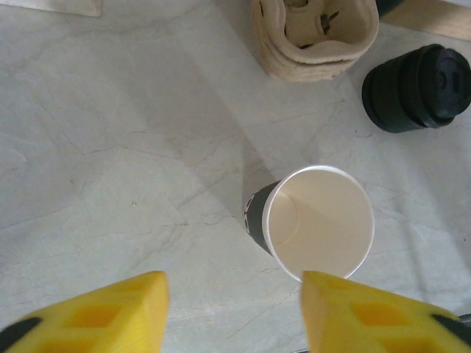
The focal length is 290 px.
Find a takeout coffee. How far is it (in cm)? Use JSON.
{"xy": [318, 220], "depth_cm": 28.3}
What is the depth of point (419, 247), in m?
0.359
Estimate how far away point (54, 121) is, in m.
0.274
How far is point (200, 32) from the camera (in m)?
0.314
